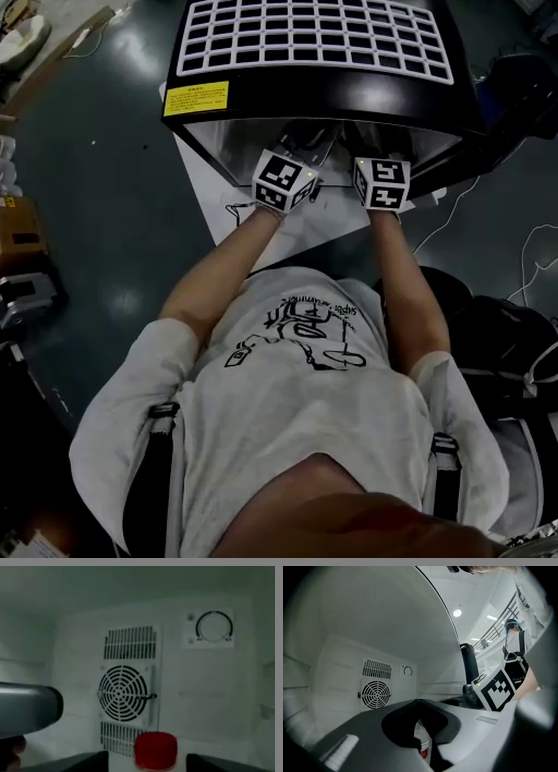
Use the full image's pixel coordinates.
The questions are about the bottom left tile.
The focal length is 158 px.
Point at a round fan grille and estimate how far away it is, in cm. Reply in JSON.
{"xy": [126, 690], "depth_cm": 22.4}
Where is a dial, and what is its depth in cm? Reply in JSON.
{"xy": [214, 626], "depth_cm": 18.6}
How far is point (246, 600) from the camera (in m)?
0.165
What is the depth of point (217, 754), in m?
0.172
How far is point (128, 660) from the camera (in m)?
0.235
